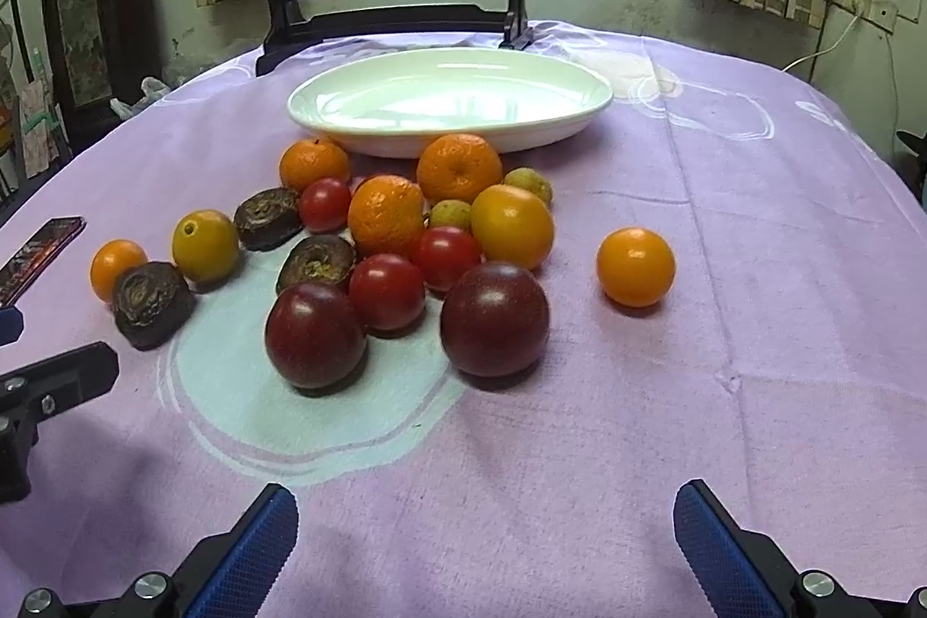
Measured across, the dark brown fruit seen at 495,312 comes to 3.7 centimetres.
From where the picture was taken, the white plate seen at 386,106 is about 35.3 centimetres away.
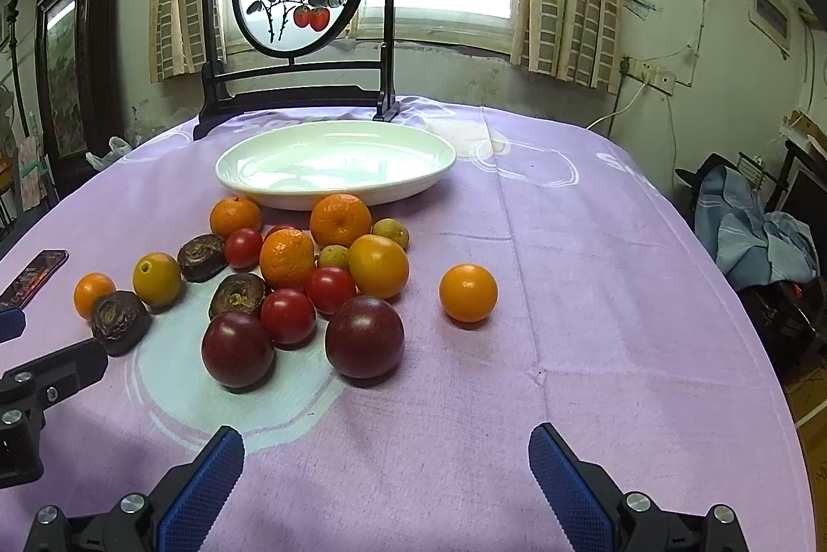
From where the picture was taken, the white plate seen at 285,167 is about 36.6 centimetres away.
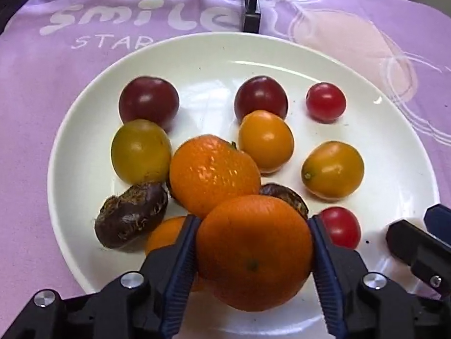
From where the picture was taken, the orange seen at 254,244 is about 9.5 centimetres away.
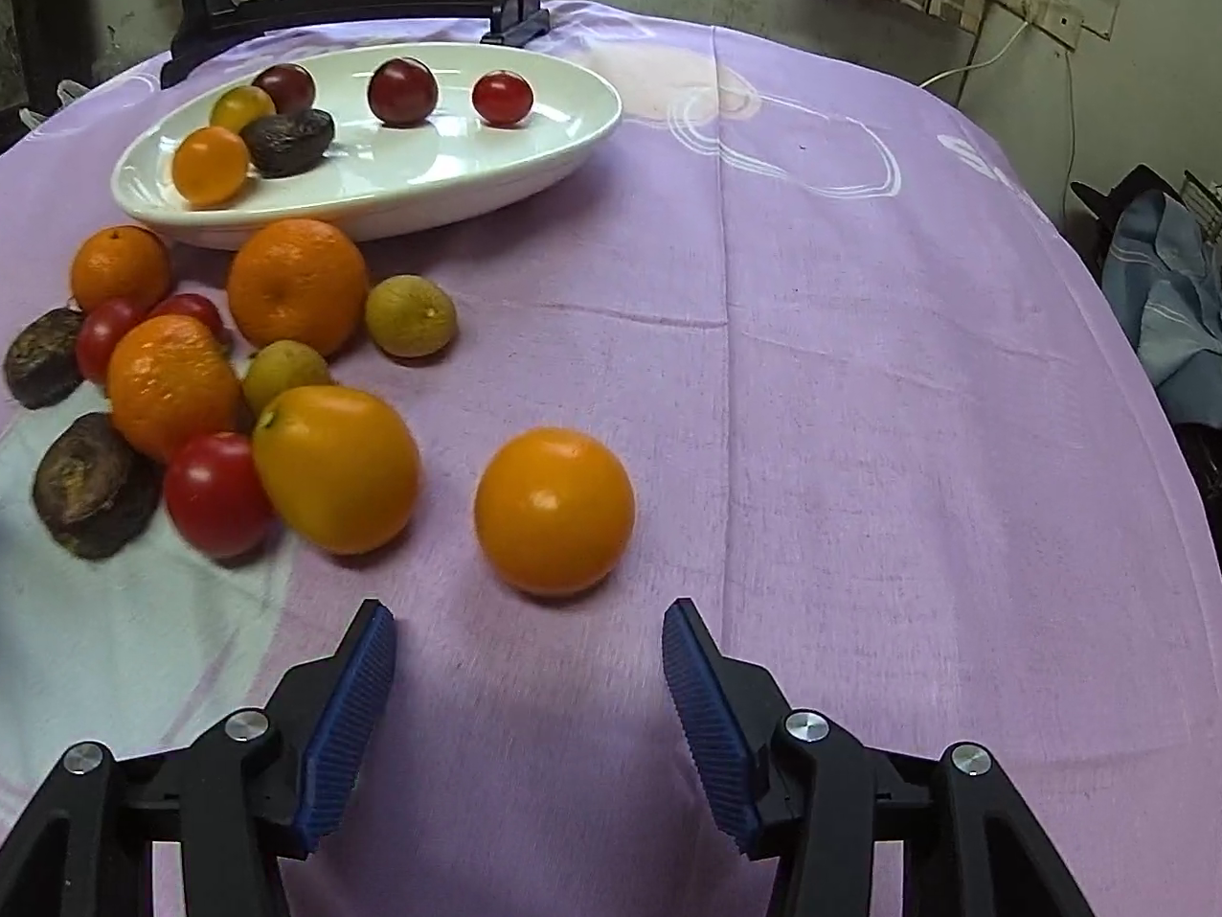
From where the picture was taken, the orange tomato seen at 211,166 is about 20.1 centimetres away.
